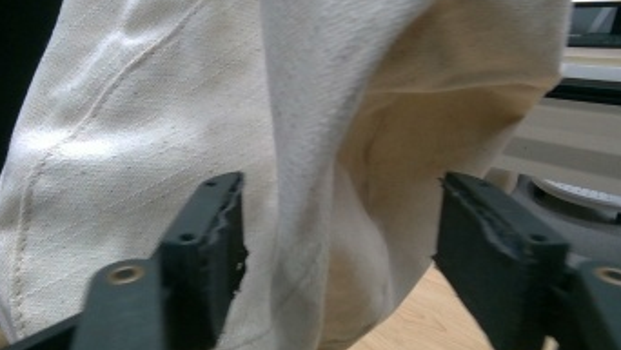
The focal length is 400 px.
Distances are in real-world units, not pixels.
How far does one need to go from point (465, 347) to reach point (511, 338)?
36.1cm

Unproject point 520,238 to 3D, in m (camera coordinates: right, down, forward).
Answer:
(0.038, 0.011, 0.071)

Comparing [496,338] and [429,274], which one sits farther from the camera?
[429,274]

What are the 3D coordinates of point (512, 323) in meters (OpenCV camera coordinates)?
(0.037, 0.027, 0.072)

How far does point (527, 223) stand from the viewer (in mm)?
75

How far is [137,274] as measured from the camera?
0.226 feet

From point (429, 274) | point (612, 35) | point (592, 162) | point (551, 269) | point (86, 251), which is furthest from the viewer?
point (612, 35)

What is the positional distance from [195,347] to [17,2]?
1255mm

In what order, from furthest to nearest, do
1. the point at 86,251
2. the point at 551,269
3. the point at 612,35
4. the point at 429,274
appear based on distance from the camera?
the point at 612,35, the point at 429,274, the point at 86,251, the point at 551,269

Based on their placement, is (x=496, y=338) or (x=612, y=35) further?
(x=612, y=35)

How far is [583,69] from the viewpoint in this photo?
1.094 m

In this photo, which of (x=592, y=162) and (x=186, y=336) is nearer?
(x=186, y=336)

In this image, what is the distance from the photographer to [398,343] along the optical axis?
392 mm

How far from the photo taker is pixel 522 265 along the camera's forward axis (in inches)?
2.72

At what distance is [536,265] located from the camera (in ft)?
0.224

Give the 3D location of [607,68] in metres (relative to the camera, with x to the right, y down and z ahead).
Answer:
(0.806, -0.291, 1.069)

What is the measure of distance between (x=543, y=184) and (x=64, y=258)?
6.545ft

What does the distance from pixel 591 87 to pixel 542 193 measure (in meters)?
0.956

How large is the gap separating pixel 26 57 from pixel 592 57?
1632mm

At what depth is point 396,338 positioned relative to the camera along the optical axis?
0.398m

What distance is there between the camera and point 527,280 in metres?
0.069

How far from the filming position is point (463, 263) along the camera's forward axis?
89mm
